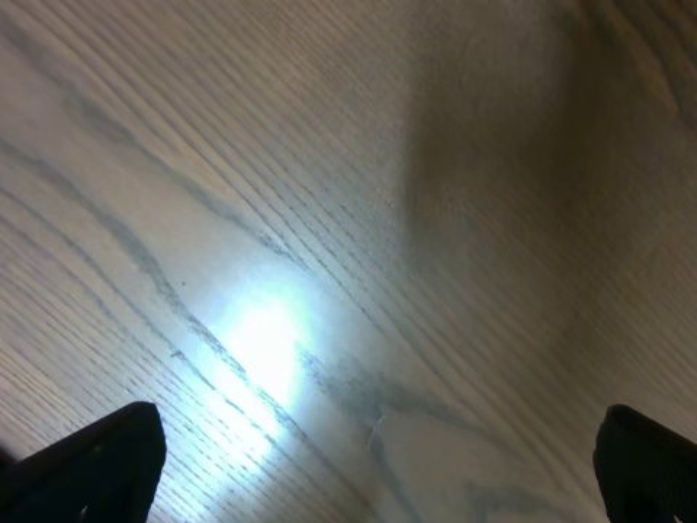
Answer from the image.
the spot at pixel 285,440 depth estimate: 26.6 cm
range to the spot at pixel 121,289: 26.2 cm
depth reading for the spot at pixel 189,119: 24.6 cm
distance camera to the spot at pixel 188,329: 26.2 cm
